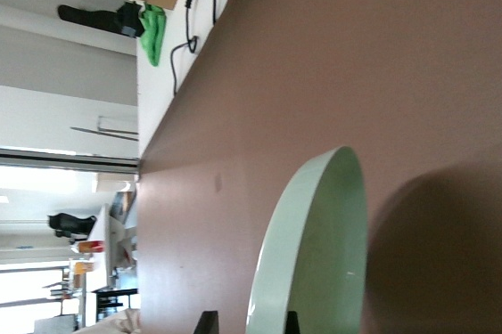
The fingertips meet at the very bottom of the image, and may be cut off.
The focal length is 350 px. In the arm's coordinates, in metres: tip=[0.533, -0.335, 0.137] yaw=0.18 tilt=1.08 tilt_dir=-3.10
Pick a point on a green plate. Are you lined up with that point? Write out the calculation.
Green plate: pixel (310, 272)
Spot straight below the gripper: (431, 294)
Gap right in the image: about -0.029 m
Gap up in the image: about 0.019 m
Image right, in the arm's axes = (cos(yaw), sin(yaw)) = (cos(0.18), sin(0.18)) = (0.984, 0.179)
Image up, in the arm's axes = (-sin(yaw), cos(yaw)) = (-0.179, 0.984)
Move = gap right * image right + gap up * image up = -0.029 * (0.984, 0.179) + 0.019 * (-0.179, 0.984) = (-0.032, 0.014) m
Target = tip + move = (0.533, -0.335) + (-0.032, 0.014) = (0.501, -0.321) m
Distance to move = sqrt((-0.032)^2 + 0.014^2) = 0.035 m
Lined up (within 0.02 m)? 0.035 >= 0.02, so no
